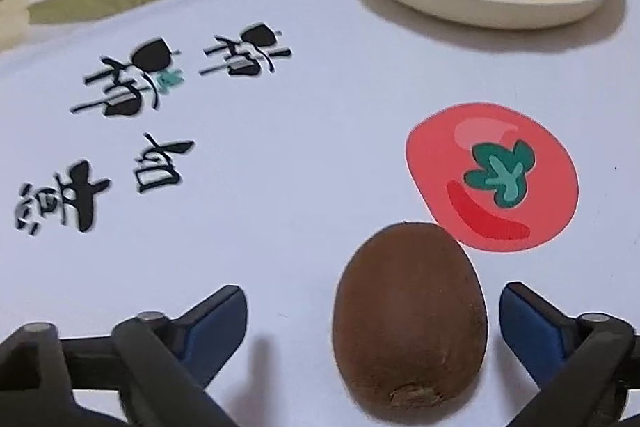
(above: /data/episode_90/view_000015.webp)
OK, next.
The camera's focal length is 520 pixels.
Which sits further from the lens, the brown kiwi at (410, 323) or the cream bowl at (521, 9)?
cream bowl
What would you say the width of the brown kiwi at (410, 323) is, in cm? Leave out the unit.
4.8
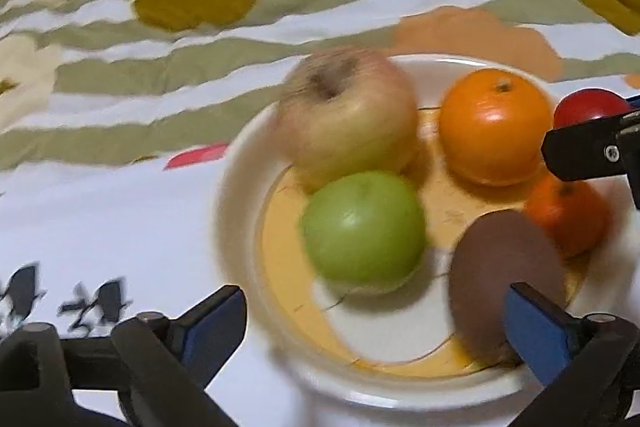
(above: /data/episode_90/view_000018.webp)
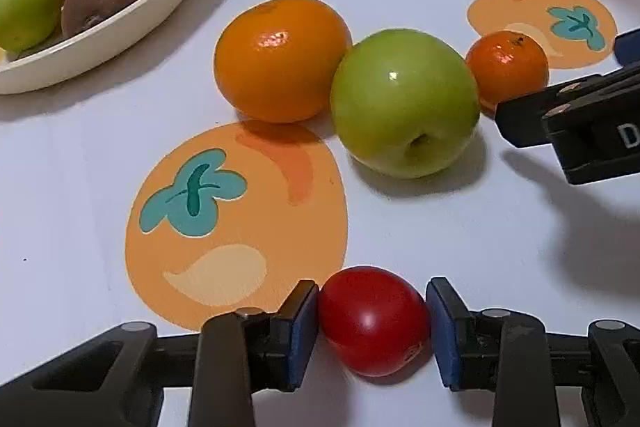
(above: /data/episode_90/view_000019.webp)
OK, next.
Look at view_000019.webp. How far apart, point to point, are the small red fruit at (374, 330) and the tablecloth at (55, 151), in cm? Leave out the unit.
18.0
